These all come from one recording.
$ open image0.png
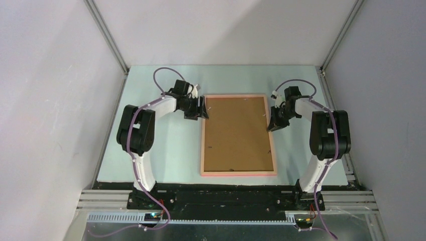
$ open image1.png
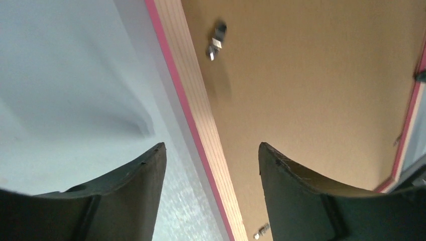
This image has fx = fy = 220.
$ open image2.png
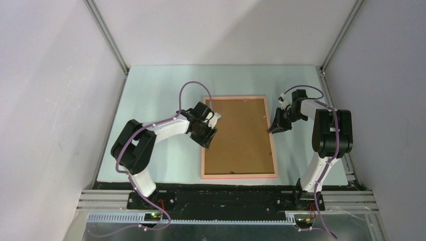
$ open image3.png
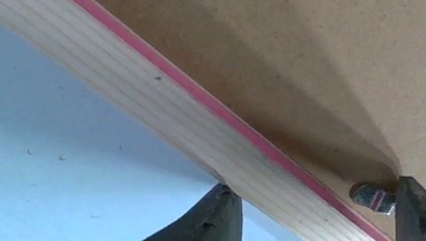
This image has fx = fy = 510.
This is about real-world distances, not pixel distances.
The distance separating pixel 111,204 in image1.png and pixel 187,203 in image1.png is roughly 5 inches.
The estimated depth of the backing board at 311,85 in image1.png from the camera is 8 inches.
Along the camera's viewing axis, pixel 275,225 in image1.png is 4 inches out.
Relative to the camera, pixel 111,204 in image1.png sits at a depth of 3 inches.
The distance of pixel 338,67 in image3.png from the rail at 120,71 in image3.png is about 2 inches.
